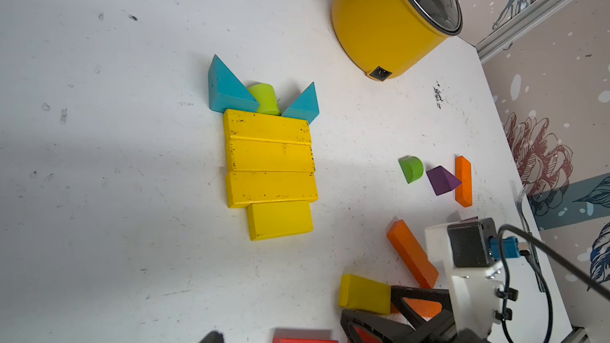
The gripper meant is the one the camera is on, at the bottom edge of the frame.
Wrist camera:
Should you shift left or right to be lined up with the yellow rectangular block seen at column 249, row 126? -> left
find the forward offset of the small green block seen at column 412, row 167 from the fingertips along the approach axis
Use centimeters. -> 31.5 centimeters
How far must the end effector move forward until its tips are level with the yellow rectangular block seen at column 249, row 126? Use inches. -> 8.1 inches
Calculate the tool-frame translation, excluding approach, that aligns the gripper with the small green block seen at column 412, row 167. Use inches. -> 4.3 inches right, then 2.9 inches down
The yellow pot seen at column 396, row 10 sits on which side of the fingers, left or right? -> right
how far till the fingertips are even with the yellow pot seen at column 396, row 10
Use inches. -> 13.4 inches
